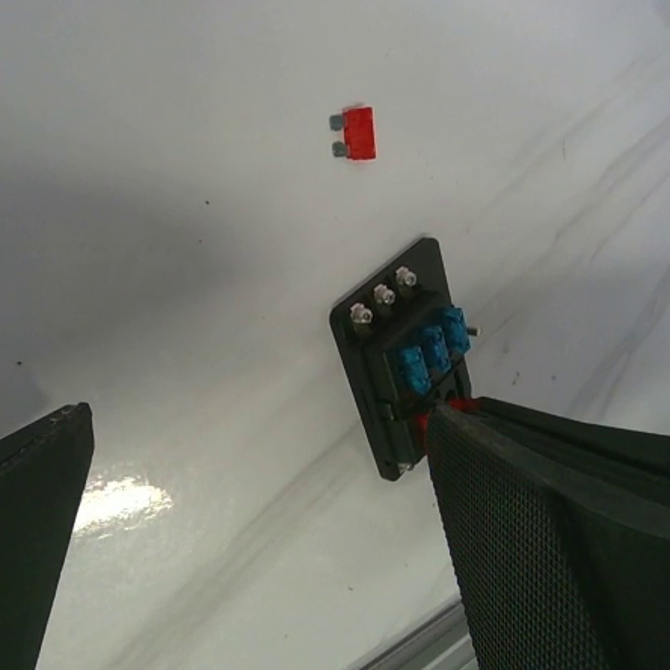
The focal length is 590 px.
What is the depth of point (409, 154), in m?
0.244
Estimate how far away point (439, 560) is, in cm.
29.6
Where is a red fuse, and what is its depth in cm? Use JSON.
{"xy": [356, 127], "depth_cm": 21.6}
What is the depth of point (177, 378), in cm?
18.3
